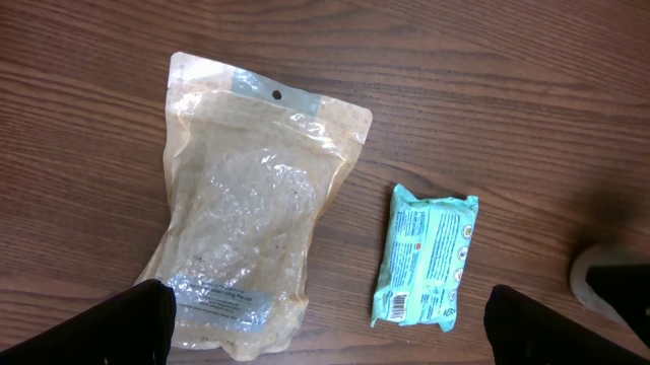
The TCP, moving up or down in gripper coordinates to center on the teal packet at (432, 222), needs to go 78mm down.
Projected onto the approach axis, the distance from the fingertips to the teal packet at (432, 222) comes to 162mm.
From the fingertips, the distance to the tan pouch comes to 175mm.
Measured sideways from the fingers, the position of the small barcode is 64mm right.
